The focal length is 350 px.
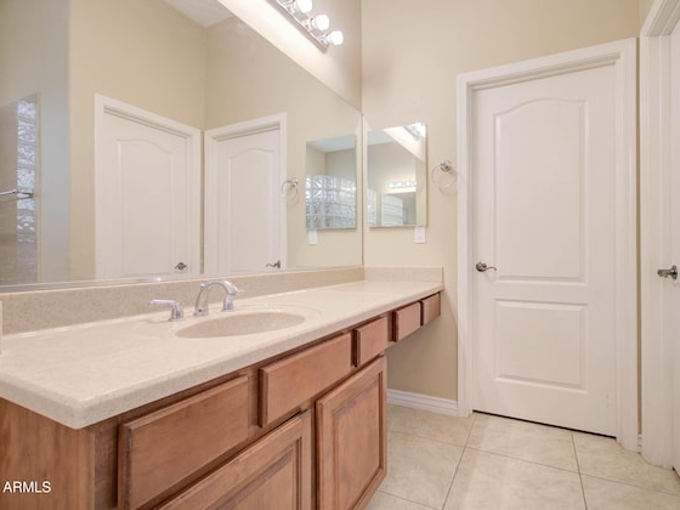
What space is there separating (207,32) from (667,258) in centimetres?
215

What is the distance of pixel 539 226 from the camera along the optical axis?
191cm

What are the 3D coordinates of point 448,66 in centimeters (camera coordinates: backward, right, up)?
(-209, 65, 113)

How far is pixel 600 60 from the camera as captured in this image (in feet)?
5.71

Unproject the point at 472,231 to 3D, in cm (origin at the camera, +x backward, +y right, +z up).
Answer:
(-207, 80, 14)

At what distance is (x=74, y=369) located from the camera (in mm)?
624

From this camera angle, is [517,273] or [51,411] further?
[517,273]

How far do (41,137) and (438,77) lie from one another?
1.96m

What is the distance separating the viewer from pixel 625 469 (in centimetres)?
152

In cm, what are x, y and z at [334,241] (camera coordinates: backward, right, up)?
(-216, -3, 8)

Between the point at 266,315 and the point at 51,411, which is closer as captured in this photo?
the point at 51,411

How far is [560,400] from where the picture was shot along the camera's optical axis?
1.89 m

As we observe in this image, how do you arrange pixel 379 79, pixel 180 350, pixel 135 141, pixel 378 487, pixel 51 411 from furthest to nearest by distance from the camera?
pixel 379 79
pixel 378 487
pixel 135 141
pixel 180 350
pixel 51 411

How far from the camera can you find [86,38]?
1034 mm

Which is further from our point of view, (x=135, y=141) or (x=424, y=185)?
(x=424, y=185)

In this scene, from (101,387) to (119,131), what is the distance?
0.88m

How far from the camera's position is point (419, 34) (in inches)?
85.9

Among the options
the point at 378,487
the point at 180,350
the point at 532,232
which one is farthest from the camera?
the point at 532,232

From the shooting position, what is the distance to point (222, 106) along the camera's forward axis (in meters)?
1.43

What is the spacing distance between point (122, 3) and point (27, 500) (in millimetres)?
1307

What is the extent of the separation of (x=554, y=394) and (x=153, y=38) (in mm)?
2451

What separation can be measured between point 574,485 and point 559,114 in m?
1.79

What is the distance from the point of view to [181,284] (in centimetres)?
125
